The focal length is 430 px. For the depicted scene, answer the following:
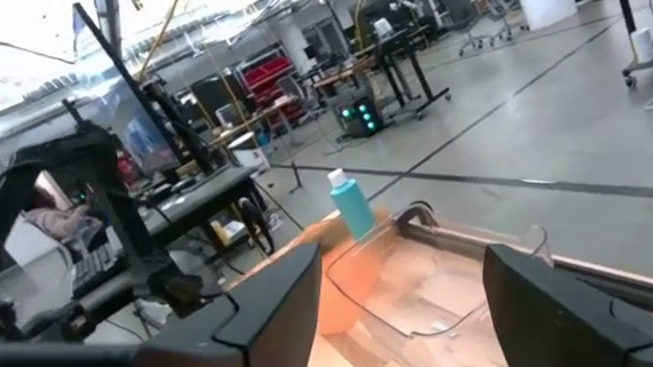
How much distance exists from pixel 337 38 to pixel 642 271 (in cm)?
496.8

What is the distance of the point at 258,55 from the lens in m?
5.667

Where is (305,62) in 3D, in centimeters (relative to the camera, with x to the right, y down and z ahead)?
(-26.7, -160.4, 578.4)

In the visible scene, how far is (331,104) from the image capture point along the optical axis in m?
5.501

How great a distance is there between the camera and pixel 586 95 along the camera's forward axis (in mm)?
3233

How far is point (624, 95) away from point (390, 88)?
3.053m

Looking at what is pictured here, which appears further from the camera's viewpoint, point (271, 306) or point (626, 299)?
point (626, 299)

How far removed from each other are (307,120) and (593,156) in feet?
13.444

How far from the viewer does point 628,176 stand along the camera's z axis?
205.1 centimetres

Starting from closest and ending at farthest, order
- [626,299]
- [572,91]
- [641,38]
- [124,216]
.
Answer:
[626,299] < [124,216] < [641,38] < [572,91]

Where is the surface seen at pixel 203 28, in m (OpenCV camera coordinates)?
(-1.494, -1.905, 5.482)

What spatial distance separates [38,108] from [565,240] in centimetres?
565.4

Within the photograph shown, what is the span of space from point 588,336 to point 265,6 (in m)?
6.053

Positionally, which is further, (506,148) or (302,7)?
(302,7)

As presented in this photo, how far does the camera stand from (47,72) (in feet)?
17.143

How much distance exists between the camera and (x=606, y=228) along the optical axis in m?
1.813

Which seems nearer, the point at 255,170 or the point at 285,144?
the point at 255,170

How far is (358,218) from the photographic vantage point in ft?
2.443

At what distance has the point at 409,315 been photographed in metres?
0.575

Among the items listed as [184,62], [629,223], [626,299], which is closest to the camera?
[626,299]

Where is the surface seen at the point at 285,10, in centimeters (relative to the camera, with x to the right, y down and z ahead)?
(-51.8, -223.6, 565.8)

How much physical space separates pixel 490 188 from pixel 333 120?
3791 millimetres

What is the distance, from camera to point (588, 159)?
2410mm
